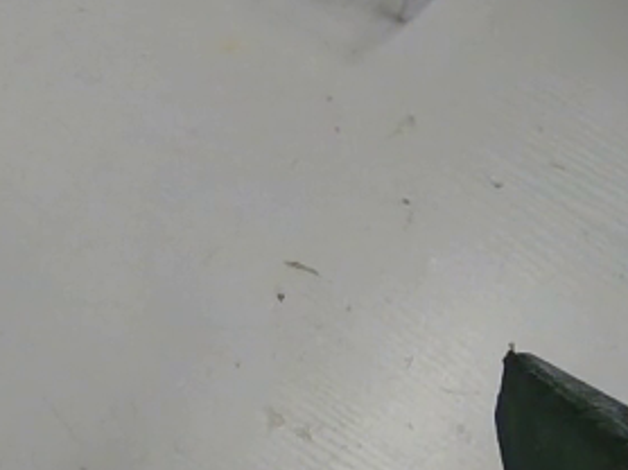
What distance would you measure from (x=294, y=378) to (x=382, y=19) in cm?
18.5

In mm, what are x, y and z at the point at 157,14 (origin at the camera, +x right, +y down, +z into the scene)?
(-78, -109, 437)

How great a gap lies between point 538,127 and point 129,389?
222 mm

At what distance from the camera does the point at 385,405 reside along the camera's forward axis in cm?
37.3

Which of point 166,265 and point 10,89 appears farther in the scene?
point 10,89

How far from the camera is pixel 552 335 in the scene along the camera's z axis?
38.8 cm

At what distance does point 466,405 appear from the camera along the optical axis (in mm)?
375

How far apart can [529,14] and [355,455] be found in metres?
0.233

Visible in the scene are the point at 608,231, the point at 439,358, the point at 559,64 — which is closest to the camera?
the point at 439,358

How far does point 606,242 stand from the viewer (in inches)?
15.95

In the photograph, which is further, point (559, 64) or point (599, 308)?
point (559, 64)

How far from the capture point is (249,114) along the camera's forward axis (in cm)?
42.0

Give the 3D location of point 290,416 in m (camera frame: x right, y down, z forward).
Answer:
(-0.010, 0.076, 0.368)

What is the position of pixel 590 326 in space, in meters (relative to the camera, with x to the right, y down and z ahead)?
(0.118, 0.040, 0.390)

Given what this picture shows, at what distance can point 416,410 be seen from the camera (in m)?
0.373

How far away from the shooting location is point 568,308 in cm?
39.3

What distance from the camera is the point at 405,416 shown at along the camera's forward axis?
0.371 meters

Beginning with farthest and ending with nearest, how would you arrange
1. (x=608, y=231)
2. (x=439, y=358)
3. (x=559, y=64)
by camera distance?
(x=559, y=64) > (x=608, y=231) > (x=439, y=358)

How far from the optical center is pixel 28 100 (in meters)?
0.416

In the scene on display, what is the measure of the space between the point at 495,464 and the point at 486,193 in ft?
0.397

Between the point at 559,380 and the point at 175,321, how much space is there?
0.885 ft

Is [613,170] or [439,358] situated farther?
[613,170]

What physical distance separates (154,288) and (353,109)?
0.415 ft
